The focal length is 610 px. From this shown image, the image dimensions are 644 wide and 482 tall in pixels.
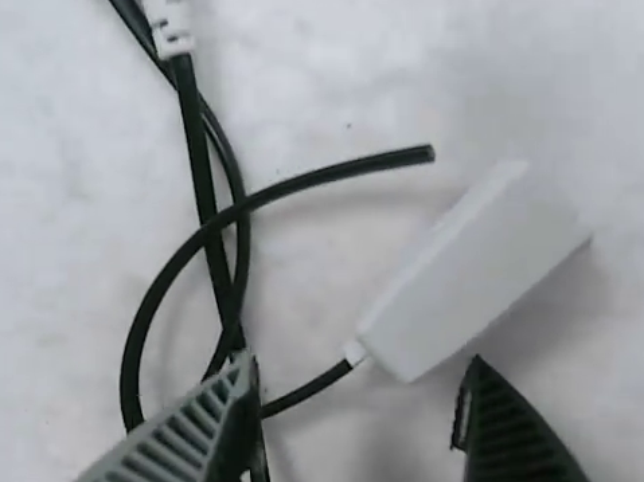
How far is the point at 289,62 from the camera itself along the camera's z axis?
0.146 metres

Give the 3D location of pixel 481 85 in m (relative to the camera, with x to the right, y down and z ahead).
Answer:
(0.035, -0.035, 0.139)

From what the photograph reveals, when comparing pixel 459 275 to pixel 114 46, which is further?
pixel 114 46

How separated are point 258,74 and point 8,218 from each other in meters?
0.083

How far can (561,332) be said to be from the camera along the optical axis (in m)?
0.145

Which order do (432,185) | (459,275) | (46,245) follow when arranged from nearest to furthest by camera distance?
(459,275) → (432,185) → (46,245)

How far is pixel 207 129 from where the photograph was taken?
0.150 metres

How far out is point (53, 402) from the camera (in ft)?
0.579

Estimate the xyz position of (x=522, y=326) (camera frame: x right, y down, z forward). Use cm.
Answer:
(4.7, 2.0, 14.6)

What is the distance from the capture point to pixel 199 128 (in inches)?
5.77

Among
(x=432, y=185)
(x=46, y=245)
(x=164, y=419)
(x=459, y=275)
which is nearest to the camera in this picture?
(x=164, y=419)

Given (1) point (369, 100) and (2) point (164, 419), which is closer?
(2) point (164, 419)

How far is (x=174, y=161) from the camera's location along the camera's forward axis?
15.6cm

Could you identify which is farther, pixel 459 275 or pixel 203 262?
pixel 203 262

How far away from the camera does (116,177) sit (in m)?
0.160

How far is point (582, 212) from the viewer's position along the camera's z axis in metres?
0.139

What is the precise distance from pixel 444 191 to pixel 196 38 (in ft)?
0.231

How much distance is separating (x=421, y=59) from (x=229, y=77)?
46mm

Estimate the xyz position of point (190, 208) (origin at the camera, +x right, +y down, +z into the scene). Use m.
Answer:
(-0.034, -0.008, 0.157)

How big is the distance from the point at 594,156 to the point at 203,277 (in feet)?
0.321

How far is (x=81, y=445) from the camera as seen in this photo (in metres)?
0.177

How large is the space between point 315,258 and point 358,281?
0.040 ft
